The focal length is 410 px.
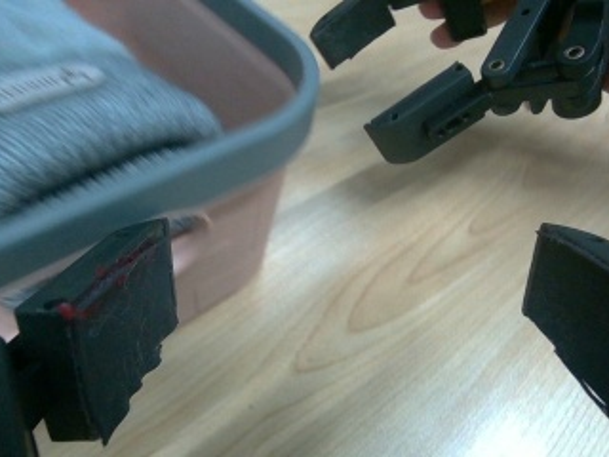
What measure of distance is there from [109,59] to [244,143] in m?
0.085

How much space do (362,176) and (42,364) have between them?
0.616ft

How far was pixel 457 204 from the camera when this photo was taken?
0.224 metres

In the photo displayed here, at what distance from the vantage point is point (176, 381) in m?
0.147

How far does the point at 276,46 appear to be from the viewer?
0.426ft

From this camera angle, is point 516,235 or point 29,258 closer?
point 29,258

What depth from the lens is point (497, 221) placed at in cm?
22.0

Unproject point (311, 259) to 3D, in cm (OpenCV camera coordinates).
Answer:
(0.3, 1.4, 18.8)

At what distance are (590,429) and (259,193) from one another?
156 millimetres

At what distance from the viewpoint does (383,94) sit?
28.0 centimetres

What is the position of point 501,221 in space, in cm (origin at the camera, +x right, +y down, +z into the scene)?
(10.6, -0.4, 22.0)

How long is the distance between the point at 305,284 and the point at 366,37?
133 mm

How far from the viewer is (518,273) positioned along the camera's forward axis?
0.200 m

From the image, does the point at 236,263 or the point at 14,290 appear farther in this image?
the point at 236,263

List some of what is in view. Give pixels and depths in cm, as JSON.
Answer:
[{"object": "glove", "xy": [31, 122], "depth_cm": 11.0}]

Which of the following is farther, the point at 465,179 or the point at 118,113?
the point at 465,179

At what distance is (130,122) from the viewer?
0.120m

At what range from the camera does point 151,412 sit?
0.140m
